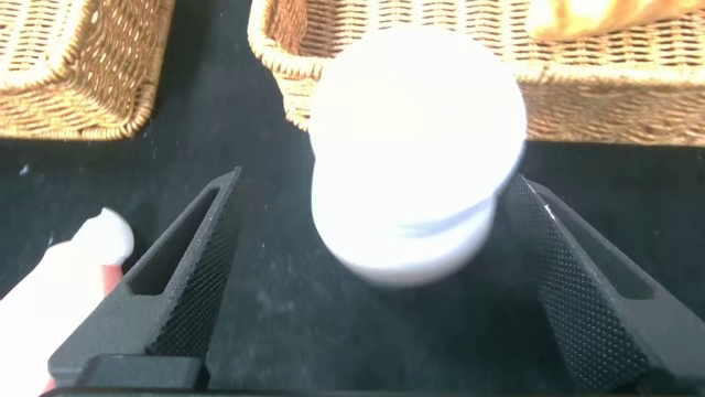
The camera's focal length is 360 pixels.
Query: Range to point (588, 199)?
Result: 7.9 inches
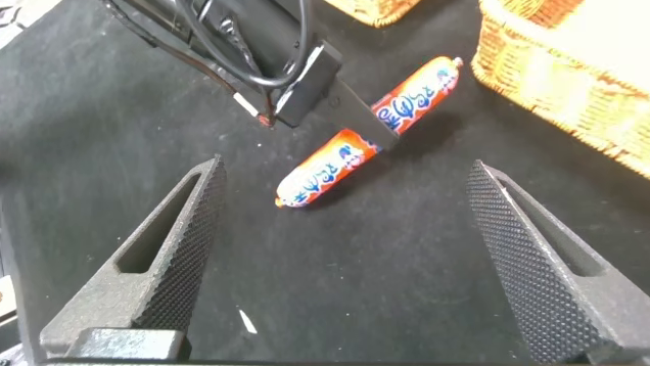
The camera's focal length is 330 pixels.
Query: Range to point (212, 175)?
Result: 4.7 inches
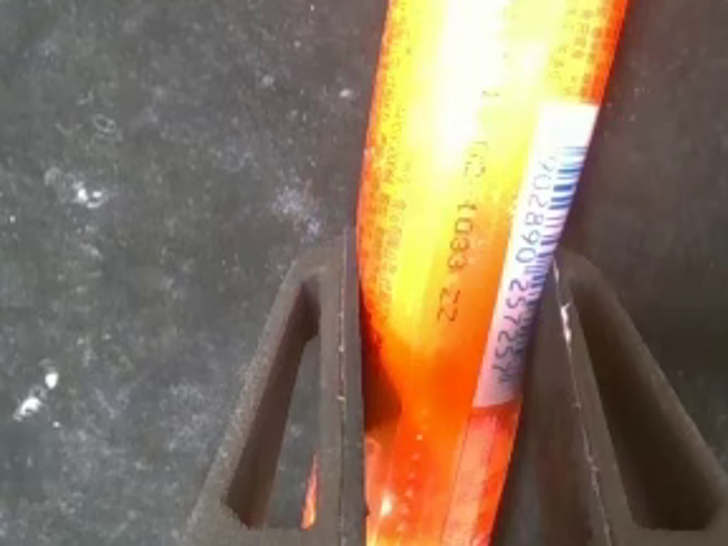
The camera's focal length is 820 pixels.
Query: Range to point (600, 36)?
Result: 3.8 inches
